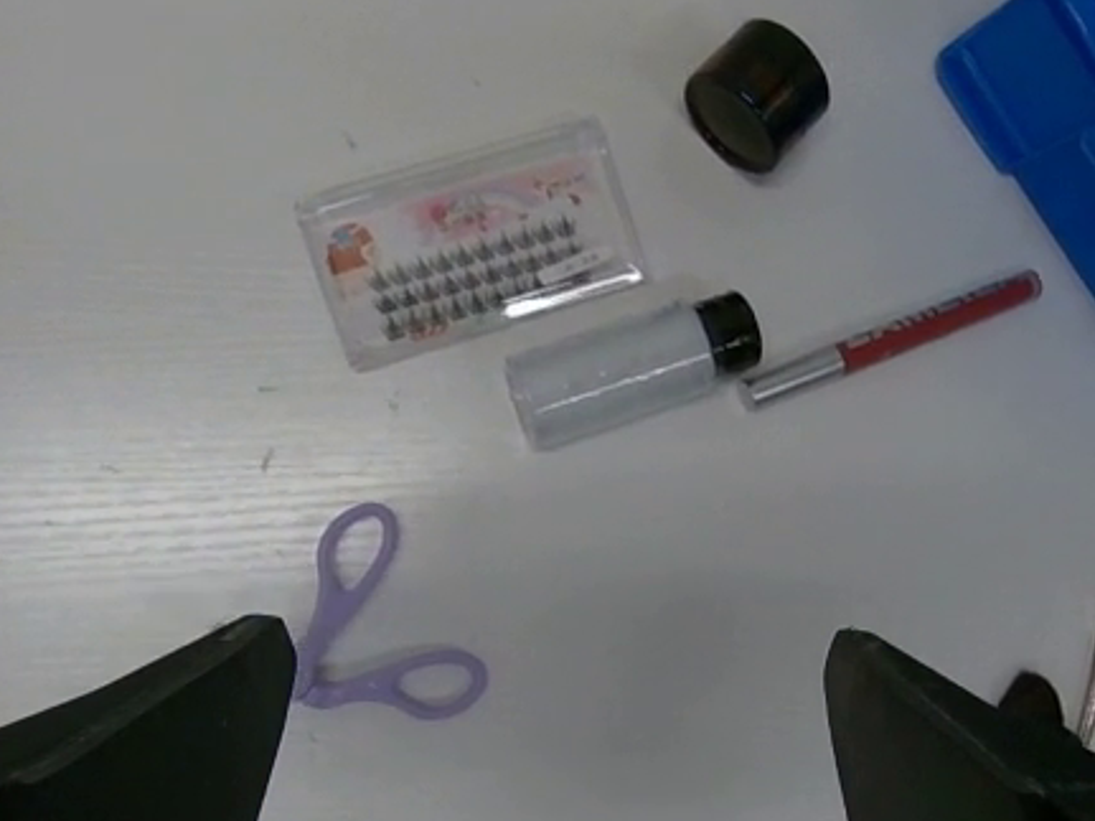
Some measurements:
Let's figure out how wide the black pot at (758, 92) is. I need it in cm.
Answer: 5.0 cm
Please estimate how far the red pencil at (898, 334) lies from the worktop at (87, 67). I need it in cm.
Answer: About 31.6 cm apart.
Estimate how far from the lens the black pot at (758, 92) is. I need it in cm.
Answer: 35.1 cm, roughly.
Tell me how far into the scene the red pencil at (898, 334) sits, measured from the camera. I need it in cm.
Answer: Around 39.3 cm.
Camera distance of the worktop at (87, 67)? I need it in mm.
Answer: 353 mm or so.
